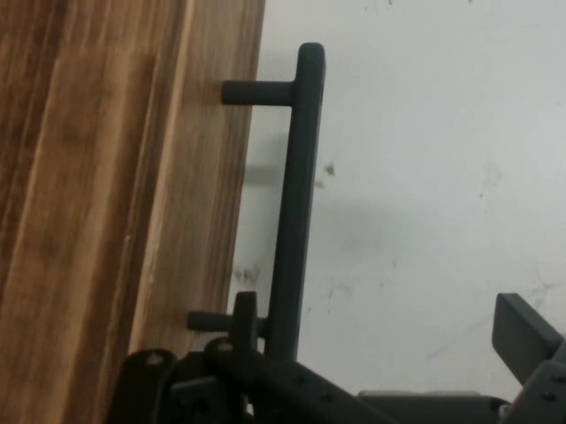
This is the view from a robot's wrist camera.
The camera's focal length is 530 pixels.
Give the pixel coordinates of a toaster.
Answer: I can't find the toaster in this picture.
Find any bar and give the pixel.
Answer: (294, 203)
